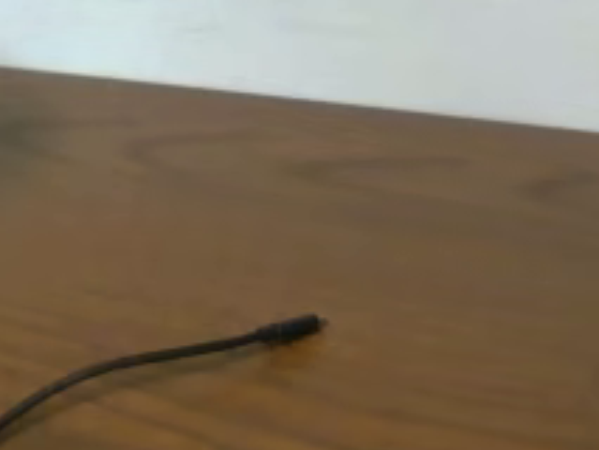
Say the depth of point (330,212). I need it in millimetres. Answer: 494 mm from the camera.
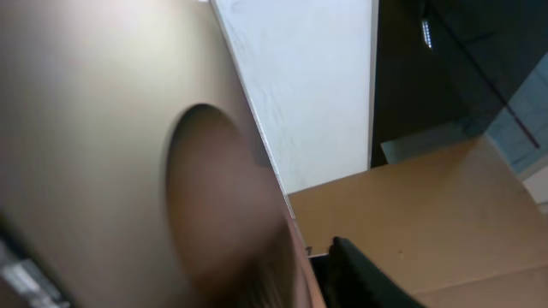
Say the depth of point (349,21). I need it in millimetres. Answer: 441 mm from the camera.
